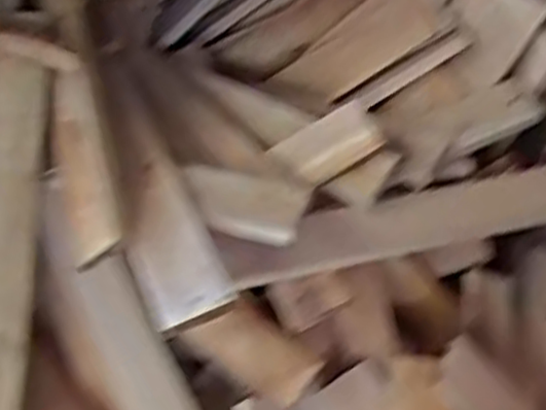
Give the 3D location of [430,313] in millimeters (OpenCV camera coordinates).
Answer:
(218, 150, 1090)

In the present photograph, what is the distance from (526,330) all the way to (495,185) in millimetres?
225

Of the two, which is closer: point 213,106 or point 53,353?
point 53,353

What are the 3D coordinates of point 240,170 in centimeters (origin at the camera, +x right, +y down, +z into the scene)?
(-4.0, -4.2, 94.5)

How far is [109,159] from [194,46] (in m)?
0.43

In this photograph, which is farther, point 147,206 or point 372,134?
point 372,134

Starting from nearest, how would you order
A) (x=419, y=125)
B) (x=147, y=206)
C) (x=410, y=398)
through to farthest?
(x=147, y=206) < (x=410, y=398) < (x=419, y=125)

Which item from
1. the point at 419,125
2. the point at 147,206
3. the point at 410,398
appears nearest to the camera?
the point at 147,206

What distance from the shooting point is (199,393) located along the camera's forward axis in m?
1.07

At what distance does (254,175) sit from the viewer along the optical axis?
941mm

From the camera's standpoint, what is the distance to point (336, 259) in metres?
0.92

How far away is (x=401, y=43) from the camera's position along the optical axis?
44.01 inches

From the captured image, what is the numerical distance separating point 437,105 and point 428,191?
0.15m

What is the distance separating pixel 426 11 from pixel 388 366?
0.50 m

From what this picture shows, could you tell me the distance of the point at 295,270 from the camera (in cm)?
89.6

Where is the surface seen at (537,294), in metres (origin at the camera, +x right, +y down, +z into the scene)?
(0.380, 0.128, 1.142)

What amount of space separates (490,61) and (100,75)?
1.774ft

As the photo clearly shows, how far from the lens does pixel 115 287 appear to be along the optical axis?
33.60 inches

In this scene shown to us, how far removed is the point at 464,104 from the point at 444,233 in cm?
19.5

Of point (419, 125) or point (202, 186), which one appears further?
point (419, 125)

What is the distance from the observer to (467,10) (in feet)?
3.62

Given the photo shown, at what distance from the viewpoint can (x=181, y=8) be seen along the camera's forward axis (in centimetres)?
122.7

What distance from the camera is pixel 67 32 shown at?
945mm
